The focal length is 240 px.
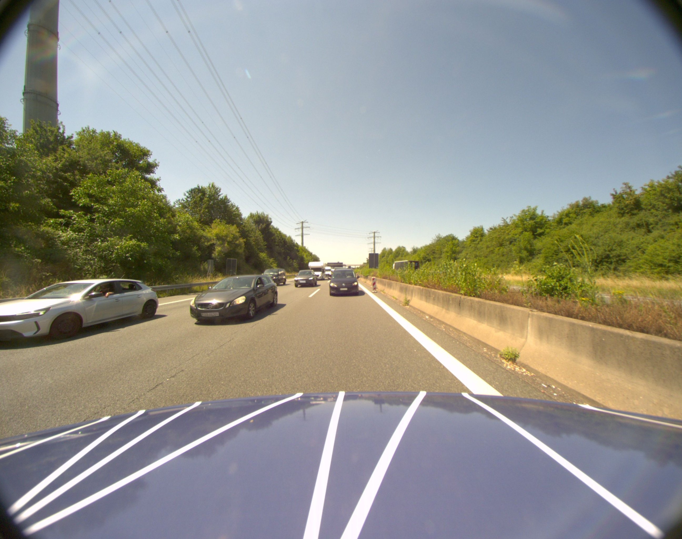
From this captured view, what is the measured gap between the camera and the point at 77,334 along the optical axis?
6215 millimetres

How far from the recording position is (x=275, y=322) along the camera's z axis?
779 centimetres

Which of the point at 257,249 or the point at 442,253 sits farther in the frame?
the point at 442,253

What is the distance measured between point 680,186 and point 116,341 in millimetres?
38708

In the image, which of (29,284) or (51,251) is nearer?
(29,284)

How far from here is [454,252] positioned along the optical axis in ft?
184

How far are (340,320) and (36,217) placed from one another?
70.7ft

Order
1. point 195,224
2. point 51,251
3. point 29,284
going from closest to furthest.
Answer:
point 29,284 → point 51,251 → point 195,224

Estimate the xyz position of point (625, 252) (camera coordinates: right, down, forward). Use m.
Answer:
(24.86, -1.70, 21.07)

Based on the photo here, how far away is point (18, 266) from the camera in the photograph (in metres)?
12.6

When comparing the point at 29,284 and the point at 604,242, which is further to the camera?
the point at 604,242

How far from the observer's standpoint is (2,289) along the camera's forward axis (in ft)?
35.7

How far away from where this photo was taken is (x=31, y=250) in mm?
14111

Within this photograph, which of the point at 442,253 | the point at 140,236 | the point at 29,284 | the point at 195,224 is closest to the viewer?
the point at 29,284

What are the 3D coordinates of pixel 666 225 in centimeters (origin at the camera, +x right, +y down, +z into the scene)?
(2758, -399, 2039)

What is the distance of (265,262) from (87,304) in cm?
4527

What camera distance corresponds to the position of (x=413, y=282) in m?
9.99

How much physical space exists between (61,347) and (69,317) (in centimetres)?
72

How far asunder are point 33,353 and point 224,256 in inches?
1172

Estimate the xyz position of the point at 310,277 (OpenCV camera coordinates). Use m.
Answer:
(-3.07, 0.50, 22.89)

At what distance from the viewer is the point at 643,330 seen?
2644 mm

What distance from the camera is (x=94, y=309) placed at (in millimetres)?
6598

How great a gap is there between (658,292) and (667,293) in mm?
329
